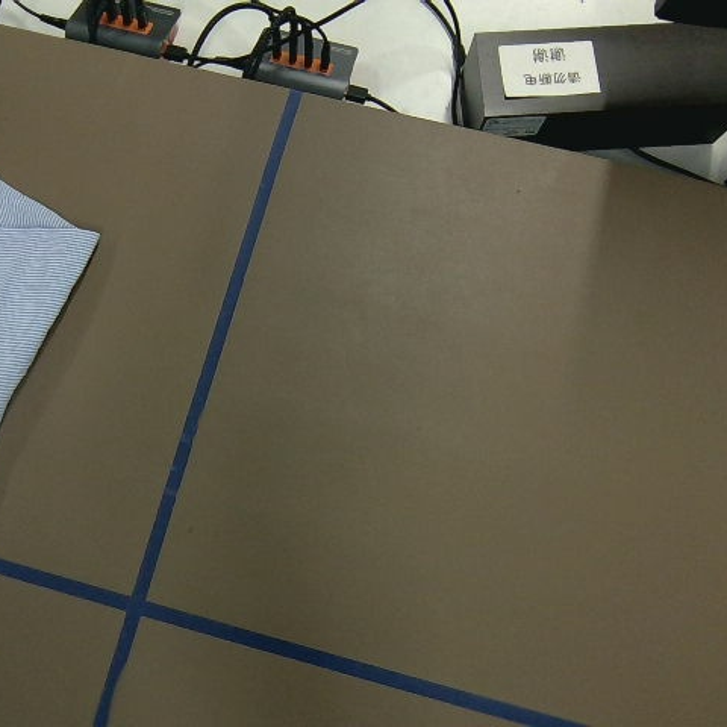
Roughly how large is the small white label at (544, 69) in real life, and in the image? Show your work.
Actual size ~ 7.9 cm
Edge pixels: (501, 72), (595, 66)
Apparent size = sqrt((595 - 501)**2 + (72 - 66)**2) = 94 px
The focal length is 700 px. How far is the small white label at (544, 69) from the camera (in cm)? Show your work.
Depth = focal length * actual size / apparent size = 700 * 7.9 / 94 = 58.8 cm
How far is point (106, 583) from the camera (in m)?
0.473
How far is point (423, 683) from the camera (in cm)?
45.6
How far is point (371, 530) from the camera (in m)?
0.477
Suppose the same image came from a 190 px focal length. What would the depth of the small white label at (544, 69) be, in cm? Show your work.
Depth = focal length * actual size / apparent size = 190 * 7.9 / 94 = 16.0 cm
